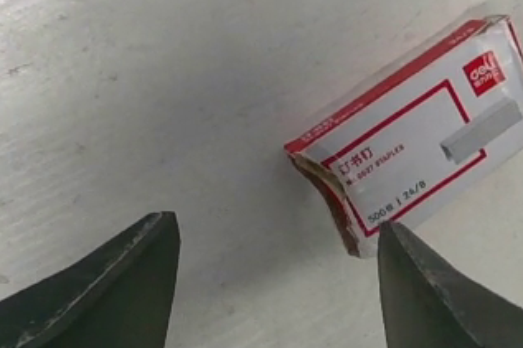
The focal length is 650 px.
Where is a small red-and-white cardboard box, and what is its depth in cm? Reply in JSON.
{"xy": [449, 111], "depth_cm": 17.7}
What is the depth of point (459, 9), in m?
0.183
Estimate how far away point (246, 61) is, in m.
0.170
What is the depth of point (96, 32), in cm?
15.9
